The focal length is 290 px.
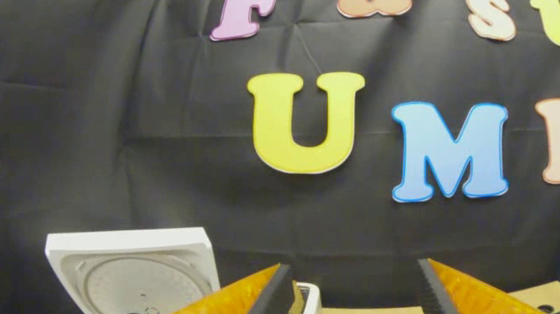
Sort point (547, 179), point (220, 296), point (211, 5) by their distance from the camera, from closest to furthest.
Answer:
1. point (220, 296)
2. point (547, 179)
3. point (211, 5)

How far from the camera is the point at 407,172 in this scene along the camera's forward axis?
762mm

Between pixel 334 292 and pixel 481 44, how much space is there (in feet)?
3.453

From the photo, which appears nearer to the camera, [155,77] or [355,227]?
[355,227]

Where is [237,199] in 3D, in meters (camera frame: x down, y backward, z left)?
(0.153, -0.893, 0.142)

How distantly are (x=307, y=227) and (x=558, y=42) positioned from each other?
1189 millimetres

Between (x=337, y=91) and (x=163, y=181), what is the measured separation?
0.686 m

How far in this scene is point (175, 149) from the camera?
3.106ft

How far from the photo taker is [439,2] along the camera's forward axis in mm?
711

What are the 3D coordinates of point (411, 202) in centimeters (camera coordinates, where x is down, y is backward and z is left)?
(15.6, -75.5, -38.0)

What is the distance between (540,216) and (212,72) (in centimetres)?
126.2

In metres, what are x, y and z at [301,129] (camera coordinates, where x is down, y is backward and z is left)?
(-0.095, -0.859, -0.065)

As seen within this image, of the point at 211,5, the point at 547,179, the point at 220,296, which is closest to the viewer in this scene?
the point at 220,296

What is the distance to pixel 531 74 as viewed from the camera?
0.616 m

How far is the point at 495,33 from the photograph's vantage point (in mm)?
652

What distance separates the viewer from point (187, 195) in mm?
931

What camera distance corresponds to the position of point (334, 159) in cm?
81.9

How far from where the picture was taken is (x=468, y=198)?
70.0 cm

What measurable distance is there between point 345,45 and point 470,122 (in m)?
0.486

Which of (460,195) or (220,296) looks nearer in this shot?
(220,296)

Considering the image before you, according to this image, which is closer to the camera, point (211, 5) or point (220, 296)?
point (220, 296)

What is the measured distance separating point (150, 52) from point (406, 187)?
1108 mm

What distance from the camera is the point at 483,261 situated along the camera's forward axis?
67.4 centimetres
